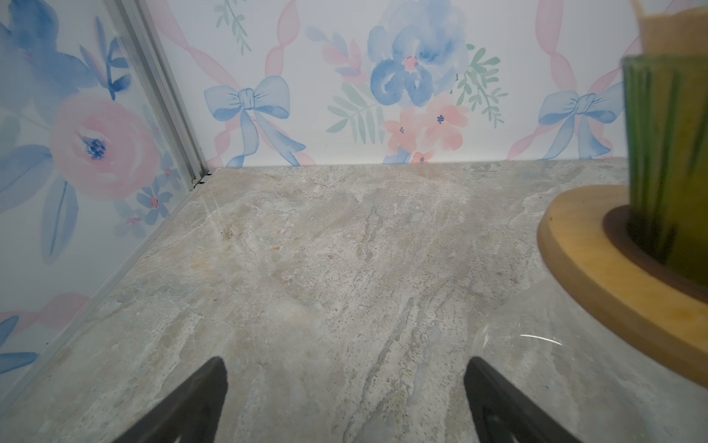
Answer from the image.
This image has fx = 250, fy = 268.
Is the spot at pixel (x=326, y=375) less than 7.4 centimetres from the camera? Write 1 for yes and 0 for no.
0
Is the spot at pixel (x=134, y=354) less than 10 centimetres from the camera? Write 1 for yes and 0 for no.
0
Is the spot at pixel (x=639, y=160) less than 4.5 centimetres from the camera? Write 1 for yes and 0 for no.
0
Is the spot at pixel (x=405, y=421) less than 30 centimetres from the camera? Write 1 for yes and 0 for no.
1
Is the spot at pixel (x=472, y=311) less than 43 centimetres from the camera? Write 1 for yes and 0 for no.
1
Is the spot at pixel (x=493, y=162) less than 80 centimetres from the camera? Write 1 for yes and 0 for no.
1
